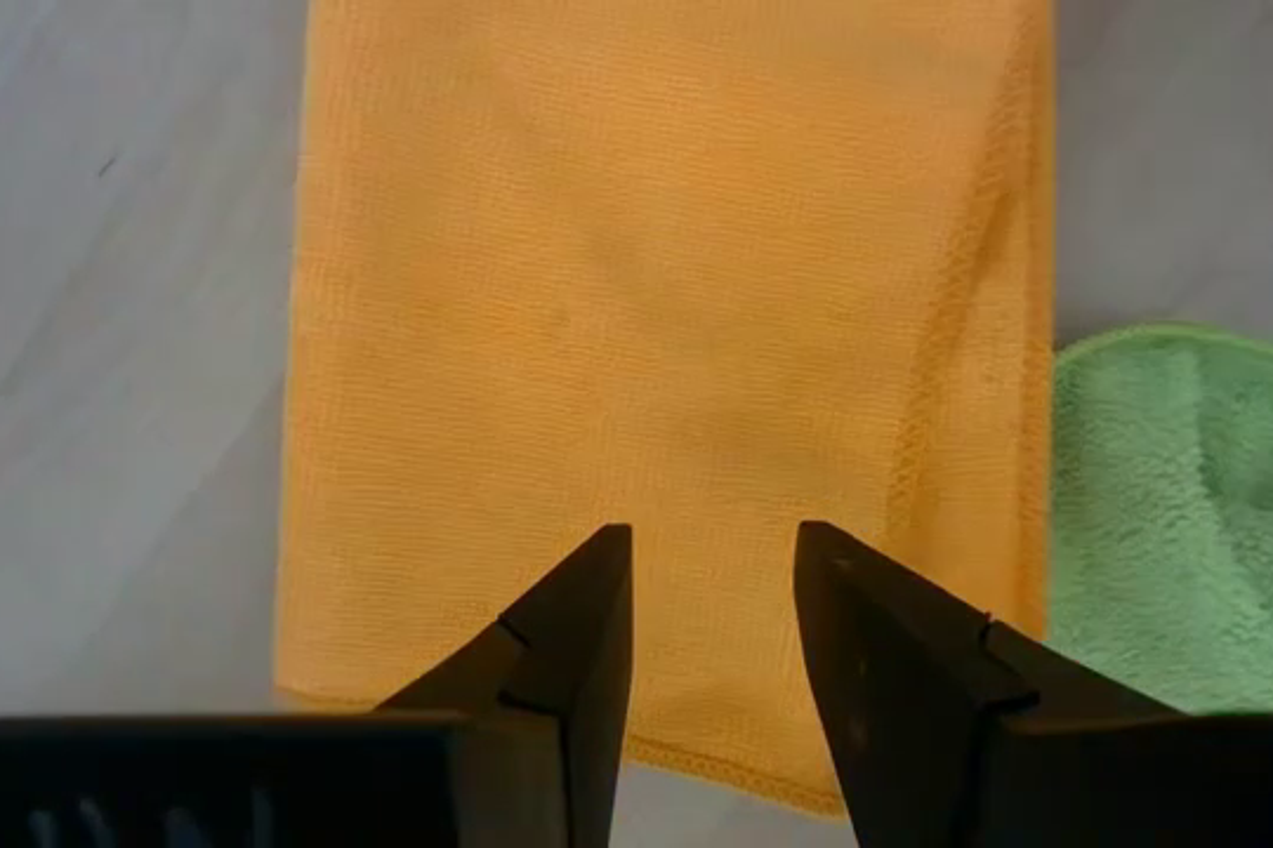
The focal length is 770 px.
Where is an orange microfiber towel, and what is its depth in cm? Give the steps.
Location: (670, 293)
Edge pixels: (289, 381), (1048, 410)
Size in the image = √((1048 - 289)² + (410 - 381)²) = 760 px
True size ≈ 16.5 cm
Distance from the camera = focal length × true size / size in the image = 770 × 16.5 / 760 = 16.7 cm
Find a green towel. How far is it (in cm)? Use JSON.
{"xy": [1217, 444], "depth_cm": 16.7}
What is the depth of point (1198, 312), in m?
0.17
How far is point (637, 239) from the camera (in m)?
0.16
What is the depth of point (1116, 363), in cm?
16.8
